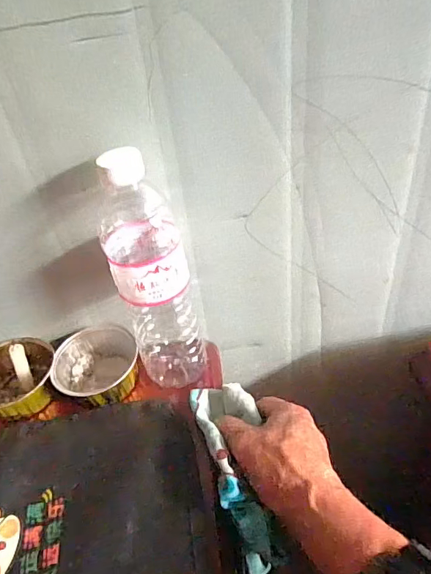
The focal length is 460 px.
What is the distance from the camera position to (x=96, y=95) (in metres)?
0.312

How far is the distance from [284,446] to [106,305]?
218 mm

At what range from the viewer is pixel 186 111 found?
1.068 feet

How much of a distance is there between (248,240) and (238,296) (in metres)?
0.070

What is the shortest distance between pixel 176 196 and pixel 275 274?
0.125 m

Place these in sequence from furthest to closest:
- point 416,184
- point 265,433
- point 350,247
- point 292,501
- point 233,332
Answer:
1. point 233,332
2. point 350,247
3. point 416,184
4. point 265,433
5. point 292,501

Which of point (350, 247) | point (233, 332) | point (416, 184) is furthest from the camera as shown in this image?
point (233, 332)

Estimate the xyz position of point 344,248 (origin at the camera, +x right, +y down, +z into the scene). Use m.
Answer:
(0.117, -0.035, 0.416)

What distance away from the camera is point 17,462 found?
39.0cm

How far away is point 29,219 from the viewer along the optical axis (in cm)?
37.3

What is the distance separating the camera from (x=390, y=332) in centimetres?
50.1

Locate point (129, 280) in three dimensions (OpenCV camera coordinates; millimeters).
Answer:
(-65, -5, 345)

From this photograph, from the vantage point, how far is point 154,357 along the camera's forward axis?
0.458 m

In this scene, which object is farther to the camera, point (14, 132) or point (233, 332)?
point (233, 332)

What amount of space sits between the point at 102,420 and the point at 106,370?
0.217 feet

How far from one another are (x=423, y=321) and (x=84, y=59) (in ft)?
1.344

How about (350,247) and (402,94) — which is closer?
(402,94)

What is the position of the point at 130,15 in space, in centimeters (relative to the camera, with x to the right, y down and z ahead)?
(-5.2, -16.8, 28.3)

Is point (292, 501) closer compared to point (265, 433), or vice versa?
point (292, 501)

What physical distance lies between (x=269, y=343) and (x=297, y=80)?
272mm

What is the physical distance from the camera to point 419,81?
1.055 ft

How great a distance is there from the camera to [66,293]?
428 mm

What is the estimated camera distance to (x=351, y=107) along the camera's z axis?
0.332 meters
